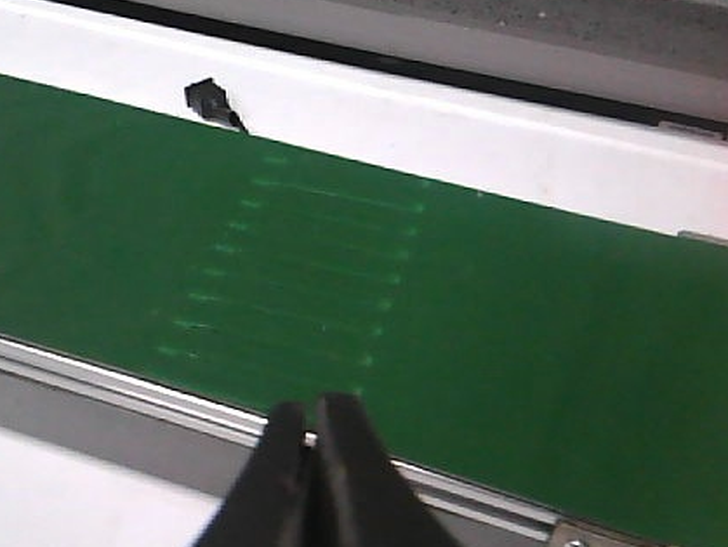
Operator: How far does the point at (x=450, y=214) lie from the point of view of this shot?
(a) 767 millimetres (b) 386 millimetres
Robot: (b)
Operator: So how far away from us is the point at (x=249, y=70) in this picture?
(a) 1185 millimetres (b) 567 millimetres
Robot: (b)
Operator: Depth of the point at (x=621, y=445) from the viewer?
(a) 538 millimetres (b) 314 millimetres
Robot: (b)
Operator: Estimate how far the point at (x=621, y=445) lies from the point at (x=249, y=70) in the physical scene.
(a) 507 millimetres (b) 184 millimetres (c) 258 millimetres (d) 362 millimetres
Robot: (d)
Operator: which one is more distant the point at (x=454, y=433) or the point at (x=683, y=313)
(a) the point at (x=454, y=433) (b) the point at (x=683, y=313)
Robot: (b)
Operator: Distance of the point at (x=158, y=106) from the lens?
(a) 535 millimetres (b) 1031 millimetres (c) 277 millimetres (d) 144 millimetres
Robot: (a)
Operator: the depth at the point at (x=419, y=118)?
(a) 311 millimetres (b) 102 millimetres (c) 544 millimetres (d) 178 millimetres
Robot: (c)
